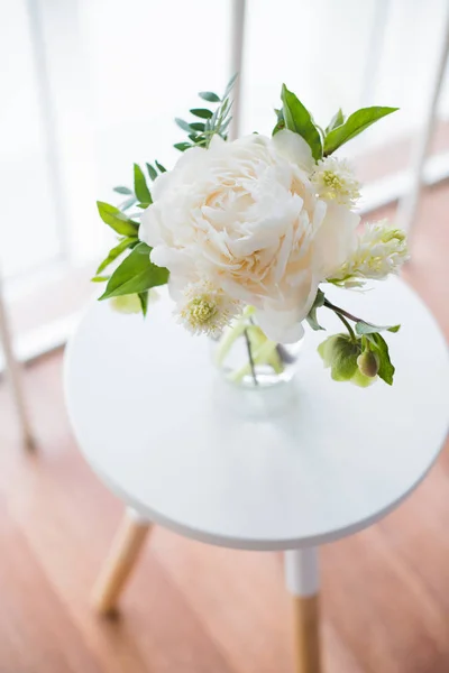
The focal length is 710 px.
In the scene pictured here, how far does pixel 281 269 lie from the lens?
52 cm

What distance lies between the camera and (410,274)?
161 centimetres

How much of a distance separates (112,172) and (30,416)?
0.52m

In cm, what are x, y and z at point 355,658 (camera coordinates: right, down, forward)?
(19, 48, 106)

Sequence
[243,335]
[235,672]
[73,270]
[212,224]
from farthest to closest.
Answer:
[73,270], [235,672], [243,335], [212,224]

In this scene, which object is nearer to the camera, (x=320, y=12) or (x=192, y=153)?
(x=192, y=153)

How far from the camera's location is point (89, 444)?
774 millimetres

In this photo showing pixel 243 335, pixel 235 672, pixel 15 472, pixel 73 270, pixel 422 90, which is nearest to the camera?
pixel 243 335

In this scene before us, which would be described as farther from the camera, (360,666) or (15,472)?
(15,472)

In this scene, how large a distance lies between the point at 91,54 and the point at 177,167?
806 millimetres

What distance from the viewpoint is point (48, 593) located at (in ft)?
3.66

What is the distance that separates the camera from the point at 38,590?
112 centimetres

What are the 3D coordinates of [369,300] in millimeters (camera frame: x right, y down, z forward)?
(186, -47, 907)

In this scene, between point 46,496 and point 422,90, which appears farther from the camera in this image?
point 422,90

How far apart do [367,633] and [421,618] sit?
9cm

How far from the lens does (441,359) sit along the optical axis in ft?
2.79

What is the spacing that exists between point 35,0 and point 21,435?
727mm

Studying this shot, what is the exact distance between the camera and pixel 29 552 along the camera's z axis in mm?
1158

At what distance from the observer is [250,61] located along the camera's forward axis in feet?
5.08

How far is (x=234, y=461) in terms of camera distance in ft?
2.51

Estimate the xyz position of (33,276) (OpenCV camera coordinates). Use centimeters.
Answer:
(-41, -13, 151)

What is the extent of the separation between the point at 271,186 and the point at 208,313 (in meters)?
0.11

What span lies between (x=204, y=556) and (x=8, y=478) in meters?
0.37
